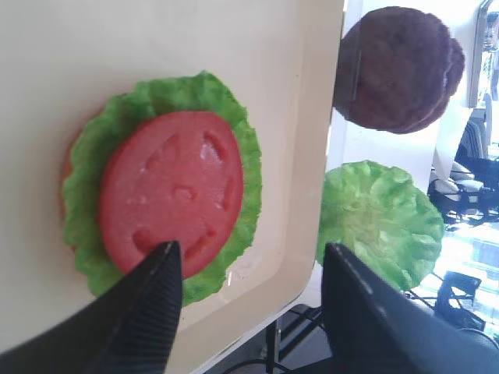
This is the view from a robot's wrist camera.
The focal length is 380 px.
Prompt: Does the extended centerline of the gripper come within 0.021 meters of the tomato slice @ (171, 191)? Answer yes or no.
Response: no

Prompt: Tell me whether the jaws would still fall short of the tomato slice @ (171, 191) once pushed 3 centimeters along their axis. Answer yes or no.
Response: yes

